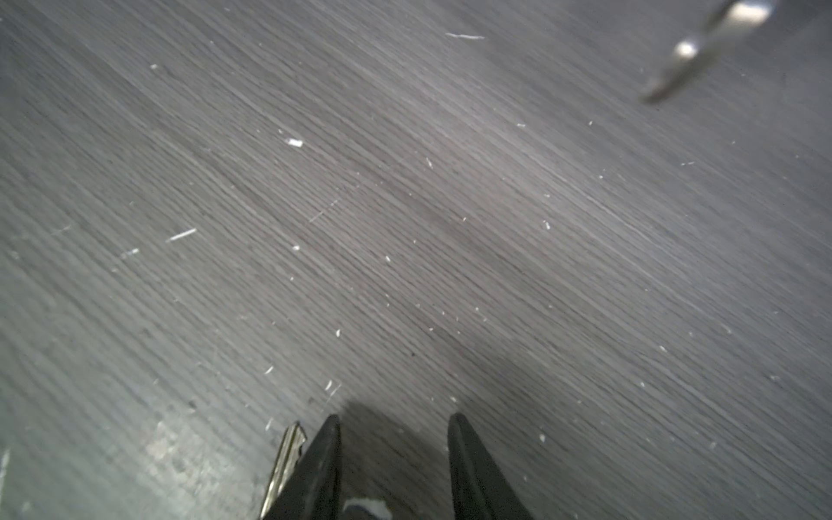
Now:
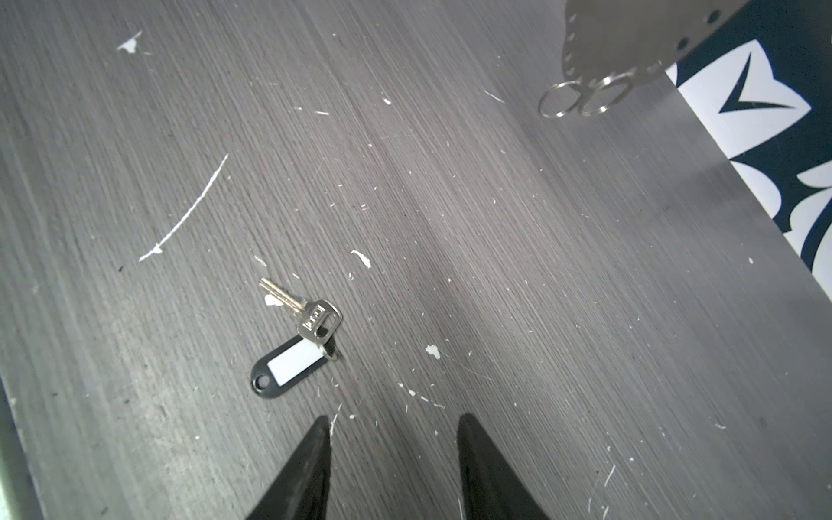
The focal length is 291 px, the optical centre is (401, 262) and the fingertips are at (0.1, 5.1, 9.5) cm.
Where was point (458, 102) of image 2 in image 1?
[415, 78]
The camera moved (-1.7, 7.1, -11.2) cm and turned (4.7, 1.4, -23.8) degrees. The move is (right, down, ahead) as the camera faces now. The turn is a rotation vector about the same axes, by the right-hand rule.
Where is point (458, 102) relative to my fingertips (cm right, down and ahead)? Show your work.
In image 1: (415, 78)
Lens distortion: small, but non-square pixels can throw off triangulation
Depth by eye: about 26.8 cm
Right of the camera: about 5.3 cm
Down from the camera: about -13.7 cm
From the fingertips = (right, down, depth) - fingertips = (5.3, -13.7, 26.8) - (0.1, 5.1, 9.5) = (5.2, -18.8, 17.3) cm
If I closed now, would that point be between the fingertips? no
